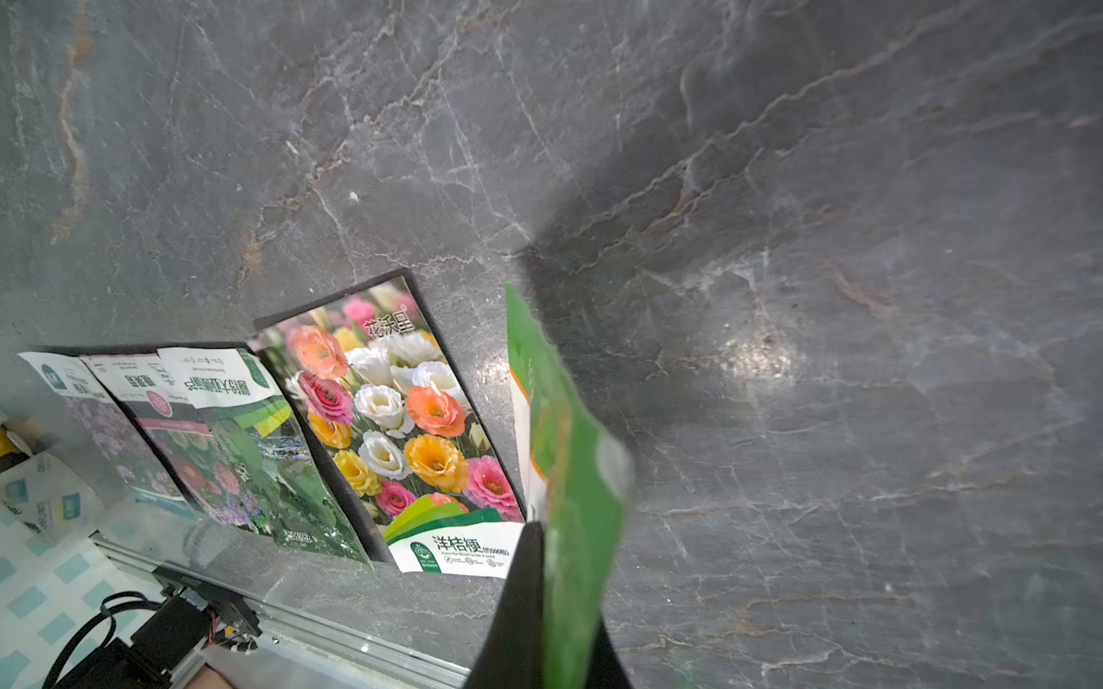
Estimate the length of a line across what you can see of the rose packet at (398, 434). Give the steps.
True size ≈ 17.8 cm
Edges: (321, 302), (479, 574)
Apparent size = sqrt((479 - 321)^2 + (574 - 302)^2) = 315 px
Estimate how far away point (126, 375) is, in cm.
29.1
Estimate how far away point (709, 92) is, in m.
0.10
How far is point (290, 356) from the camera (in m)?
0.21
